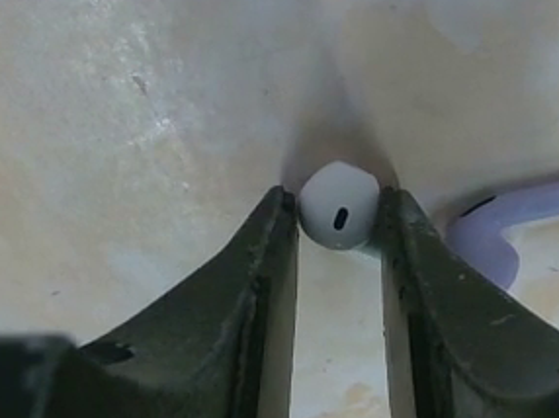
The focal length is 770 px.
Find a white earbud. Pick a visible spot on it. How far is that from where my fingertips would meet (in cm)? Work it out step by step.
Where the fingertips would meet: at (341, 211), depth ≈ 14.9 cm
White earbud: at (341, 194), depth ≈ 14.0 cm
Ahead = object depth − fingertip depth = 14.0 − 14.9 = -0.9 cm
Right of the fingertips ≈ 0.0 cm
Down from the fingertips ≈ -0.4 cm
Straight-line distance = √(ahead² + right² + down²) = √((-0.9)² + 0.0² + (-0.4)²) = 1.0 cm
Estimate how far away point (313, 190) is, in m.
0.141
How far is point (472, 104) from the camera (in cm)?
14.0
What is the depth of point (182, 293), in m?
0.094
